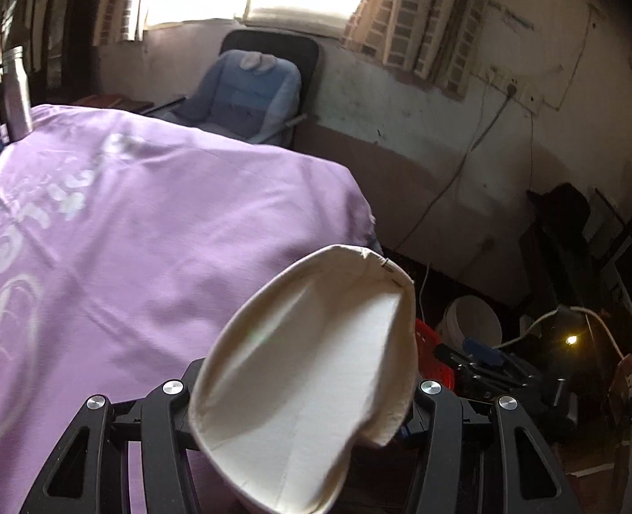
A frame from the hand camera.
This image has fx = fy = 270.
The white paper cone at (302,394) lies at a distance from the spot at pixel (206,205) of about 7.2 inches.
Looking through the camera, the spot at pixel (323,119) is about 37.3 inches away.
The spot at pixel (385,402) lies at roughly 3.1 inches from the camera.
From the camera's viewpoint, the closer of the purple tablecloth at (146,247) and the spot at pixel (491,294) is the purple tablecloth at (146,247).
